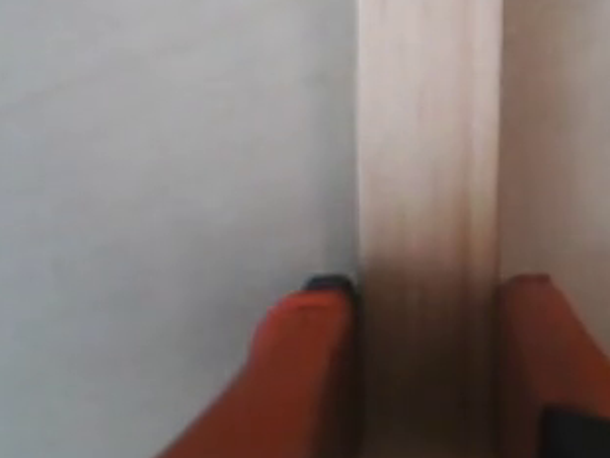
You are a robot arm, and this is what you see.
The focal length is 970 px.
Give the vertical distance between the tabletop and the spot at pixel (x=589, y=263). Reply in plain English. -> Its height is 0.0 cm.
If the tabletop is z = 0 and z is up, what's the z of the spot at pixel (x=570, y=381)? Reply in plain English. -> It's 4.2 cm up.
